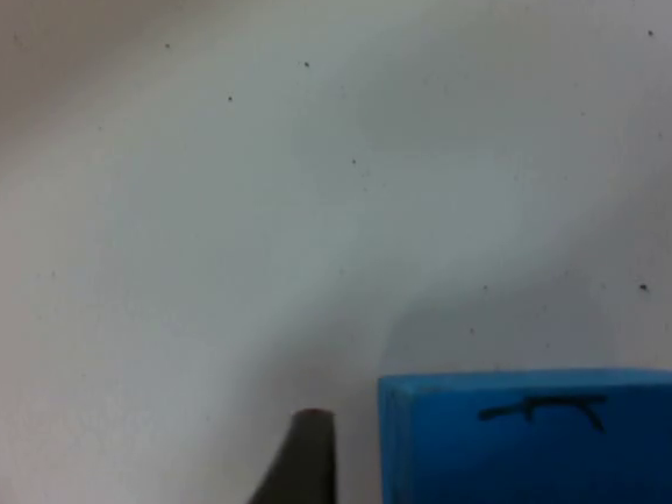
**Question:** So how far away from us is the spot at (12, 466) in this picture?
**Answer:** Roughly 5.5 in.

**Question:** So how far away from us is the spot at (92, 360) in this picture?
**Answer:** Roughly 5.7 in.

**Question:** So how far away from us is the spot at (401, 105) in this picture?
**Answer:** Roughly 6.1 in.

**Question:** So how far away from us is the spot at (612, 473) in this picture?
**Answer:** Roughly 3.8 in.

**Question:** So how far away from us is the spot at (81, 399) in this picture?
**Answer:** Roughly 5.6 in.

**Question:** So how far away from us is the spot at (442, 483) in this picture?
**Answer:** Roughly 3.7 in.

